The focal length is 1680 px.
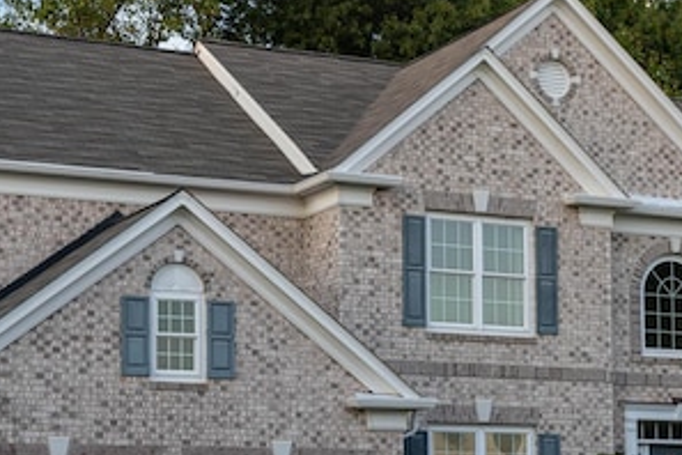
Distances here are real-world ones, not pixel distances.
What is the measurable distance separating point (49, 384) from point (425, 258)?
6.23 meters

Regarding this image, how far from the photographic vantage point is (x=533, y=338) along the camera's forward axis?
951 inches

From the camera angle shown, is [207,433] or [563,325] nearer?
[207,433]

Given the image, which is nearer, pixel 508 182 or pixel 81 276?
pixel 81 276

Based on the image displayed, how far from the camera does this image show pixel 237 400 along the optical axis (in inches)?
812

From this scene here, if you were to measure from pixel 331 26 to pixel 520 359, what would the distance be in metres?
25.5

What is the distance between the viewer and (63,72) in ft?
84.7

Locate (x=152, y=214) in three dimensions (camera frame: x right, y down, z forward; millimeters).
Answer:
(-2250, -149, 20139)

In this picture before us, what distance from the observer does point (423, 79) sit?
25454 mm

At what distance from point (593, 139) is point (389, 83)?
3.84m

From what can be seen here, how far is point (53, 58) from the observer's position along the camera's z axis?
1035 inches

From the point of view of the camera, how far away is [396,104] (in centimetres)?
2480

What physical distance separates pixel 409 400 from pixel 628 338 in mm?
5415

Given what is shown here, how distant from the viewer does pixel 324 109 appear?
26.0 meters

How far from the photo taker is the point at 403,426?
21587 mm

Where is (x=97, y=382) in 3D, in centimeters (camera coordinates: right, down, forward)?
(-289, 184, 1991)

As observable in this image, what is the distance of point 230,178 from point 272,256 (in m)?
1.25

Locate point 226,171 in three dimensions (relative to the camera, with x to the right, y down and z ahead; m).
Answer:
(-1.61, -0.79, 23.72)

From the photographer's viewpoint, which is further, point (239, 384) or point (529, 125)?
point (529, 125)

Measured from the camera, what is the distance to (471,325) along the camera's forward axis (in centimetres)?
2390

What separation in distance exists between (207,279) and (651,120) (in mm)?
8901
